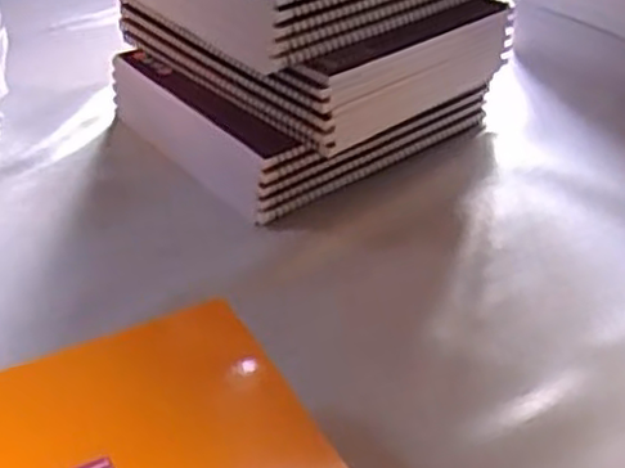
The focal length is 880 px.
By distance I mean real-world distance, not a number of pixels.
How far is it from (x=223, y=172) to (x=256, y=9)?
144mm

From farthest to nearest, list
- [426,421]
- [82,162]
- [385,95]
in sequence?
[82,162] > [385,95] > [426,421]

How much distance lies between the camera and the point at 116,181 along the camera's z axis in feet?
2.220

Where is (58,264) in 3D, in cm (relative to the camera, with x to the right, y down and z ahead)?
(-17.1, 2.0, 60.1)

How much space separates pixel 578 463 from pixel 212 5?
366mm

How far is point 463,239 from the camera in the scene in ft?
2.073

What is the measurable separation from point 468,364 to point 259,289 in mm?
142

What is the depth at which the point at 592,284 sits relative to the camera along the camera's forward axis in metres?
0.595

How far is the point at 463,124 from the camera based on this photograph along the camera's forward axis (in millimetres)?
735

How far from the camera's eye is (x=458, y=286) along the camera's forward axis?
1.949ft

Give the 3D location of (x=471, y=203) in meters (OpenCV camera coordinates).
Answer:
(0.120, -0.023, 0.664)

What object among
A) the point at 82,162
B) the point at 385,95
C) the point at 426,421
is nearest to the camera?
the point at 426,421

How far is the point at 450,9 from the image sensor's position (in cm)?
65.8

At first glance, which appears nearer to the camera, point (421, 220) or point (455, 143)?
point (421, 220)

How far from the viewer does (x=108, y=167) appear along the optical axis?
69.0cm

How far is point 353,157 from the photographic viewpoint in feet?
2.133

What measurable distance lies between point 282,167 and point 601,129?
30.9 cm

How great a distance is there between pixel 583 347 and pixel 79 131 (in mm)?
425

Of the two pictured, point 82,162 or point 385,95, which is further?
point 82,162

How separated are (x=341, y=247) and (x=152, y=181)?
0.161 m

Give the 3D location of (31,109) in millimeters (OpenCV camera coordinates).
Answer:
(-240, -107, 750)

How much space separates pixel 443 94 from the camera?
0.656m
